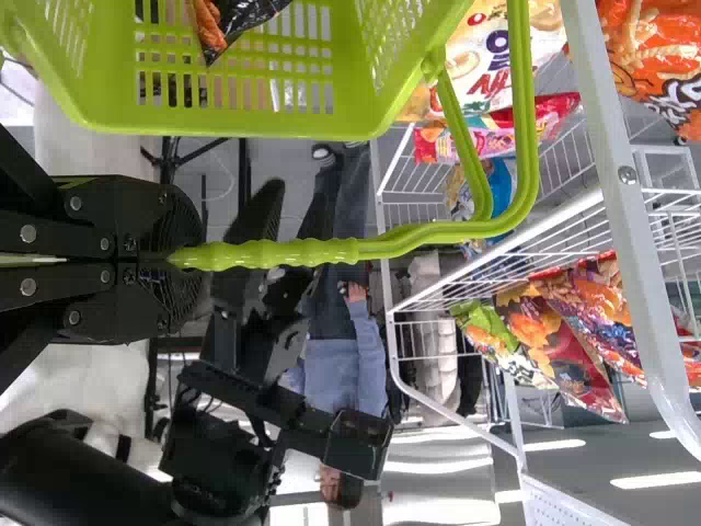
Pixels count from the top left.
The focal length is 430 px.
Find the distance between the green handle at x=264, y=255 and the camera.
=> 17.3 centimetres.
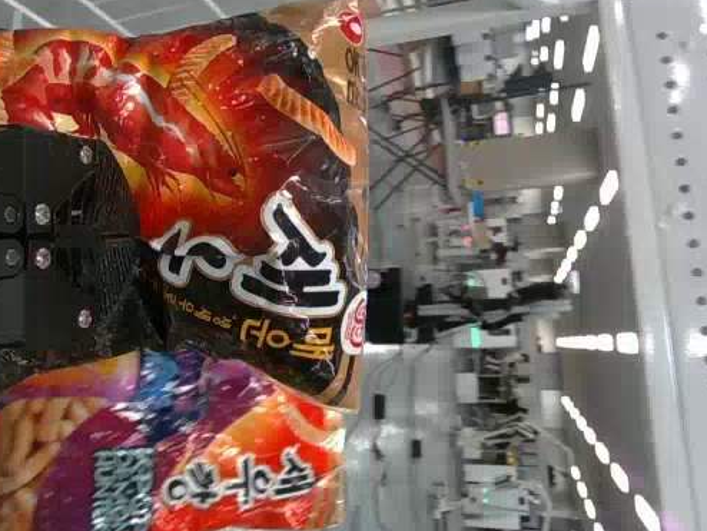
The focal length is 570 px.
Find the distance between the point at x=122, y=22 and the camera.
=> 37.7 centimetres.
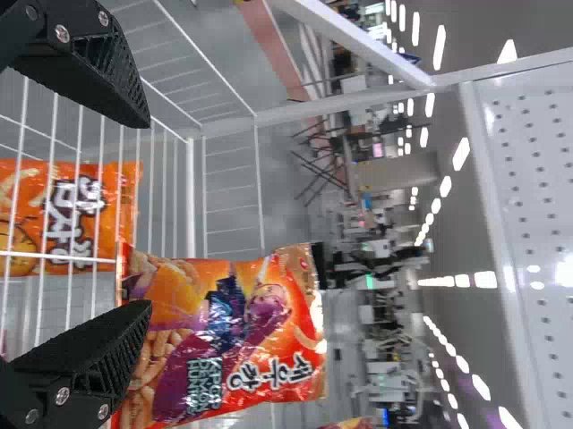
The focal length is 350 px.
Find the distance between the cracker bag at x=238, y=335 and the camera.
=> 33.1 centimetres.
